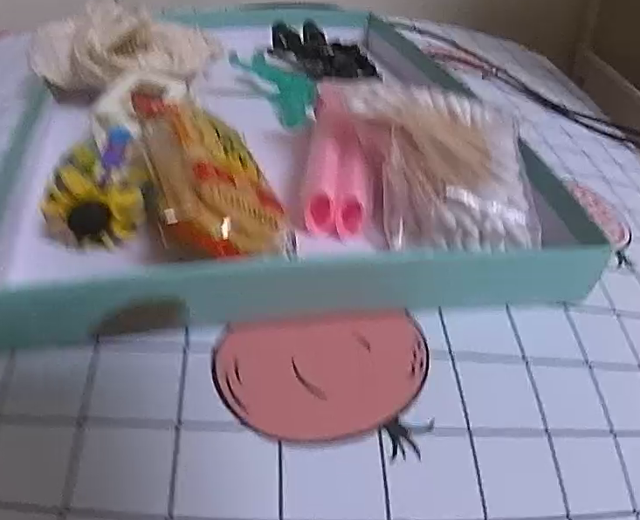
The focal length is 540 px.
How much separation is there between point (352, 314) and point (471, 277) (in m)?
0.04

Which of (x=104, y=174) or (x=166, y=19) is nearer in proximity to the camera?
(x=104, y=174)

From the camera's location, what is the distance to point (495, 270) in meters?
0.18

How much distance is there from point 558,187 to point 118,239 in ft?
0.60

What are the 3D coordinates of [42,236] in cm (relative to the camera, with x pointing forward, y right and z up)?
(19.9, -11.1, 1.4)

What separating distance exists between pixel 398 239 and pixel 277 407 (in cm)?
8.1

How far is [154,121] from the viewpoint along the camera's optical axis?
210 millimetres

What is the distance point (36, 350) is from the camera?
6.17 inches

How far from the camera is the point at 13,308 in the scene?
14.1cm

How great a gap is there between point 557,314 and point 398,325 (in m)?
0.07

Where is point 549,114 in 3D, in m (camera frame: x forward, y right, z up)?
(0.366, 0.172, 0.115)

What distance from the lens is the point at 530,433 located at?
0.16 metres

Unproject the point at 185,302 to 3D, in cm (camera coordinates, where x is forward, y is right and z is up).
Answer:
(15.8, -4.0, -1.2)

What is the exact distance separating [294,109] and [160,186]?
132mm

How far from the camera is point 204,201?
0.542 ft

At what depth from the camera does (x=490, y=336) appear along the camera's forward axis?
0.606 ft

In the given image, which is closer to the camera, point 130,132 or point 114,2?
point 130,132

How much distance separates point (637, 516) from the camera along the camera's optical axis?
13.8 cm

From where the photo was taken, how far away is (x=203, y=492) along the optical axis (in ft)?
0.42

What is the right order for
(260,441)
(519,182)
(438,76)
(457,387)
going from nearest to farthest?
(260,441), (457,387), (519,182), (438,76)

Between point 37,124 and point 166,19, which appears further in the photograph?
point 166,19

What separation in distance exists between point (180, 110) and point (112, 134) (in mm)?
31

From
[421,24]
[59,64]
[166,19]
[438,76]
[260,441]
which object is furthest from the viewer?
[421,24]
